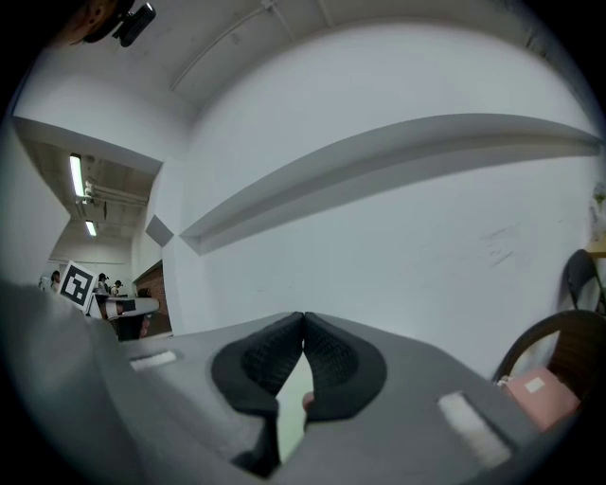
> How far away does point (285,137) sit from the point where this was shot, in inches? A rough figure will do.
About 20 inches
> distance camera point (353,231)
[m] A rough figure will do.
About 0.54 metres
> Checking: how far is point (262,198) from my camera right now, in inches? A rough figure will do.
About 28 inches
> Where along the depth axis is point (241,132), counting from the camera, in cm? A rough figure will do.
About 64 centimetres
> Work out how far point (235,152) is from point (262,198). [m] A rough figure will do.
About 0.29 metres
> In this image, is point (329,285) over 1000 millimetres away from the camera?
No
